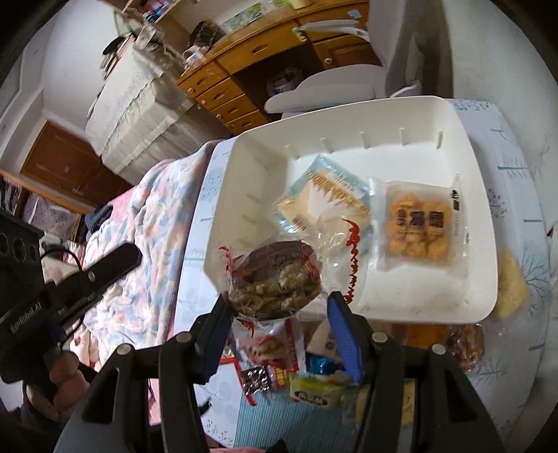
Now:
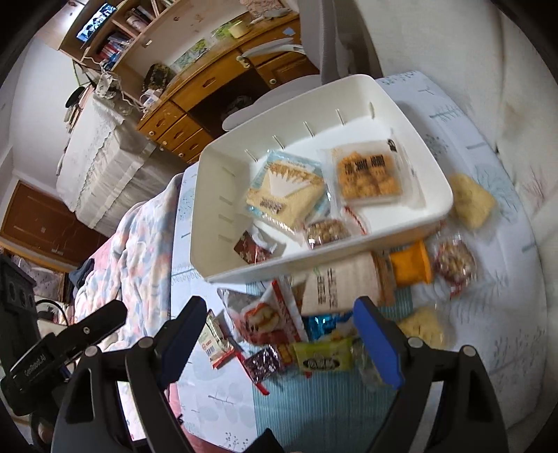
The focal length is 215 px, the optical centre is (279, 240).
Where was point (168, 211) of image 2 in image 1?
[194, 179]
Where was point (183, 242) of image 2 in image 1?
[202, 227]
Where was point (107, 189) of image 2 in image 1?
[137, 138]
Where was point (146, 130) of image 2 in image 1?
[186, 86]
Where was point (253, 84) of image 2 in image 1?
[306, 58]
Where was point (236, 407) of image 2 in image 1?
[223, 404]
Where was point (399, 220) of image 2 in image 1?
[433, 284]
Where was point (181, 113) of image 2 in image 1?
[225, 75]
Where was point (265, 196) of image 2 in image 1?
[301, 211]
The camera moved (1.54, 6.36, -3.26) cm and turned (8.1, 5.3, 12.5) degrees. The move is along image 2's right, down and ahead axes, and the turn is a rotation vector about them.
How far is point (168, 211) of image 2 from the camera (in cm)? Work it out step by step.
In image 1: (194, 179)
Lens distortion: too large to triangulate
Estimated depth: about 67.9 cm
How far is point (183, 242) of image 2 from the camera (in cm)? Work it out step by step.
In image 1: (202, 227)
Lens distortion: too large to triangulate
Estimated depth: about 42.7 cm
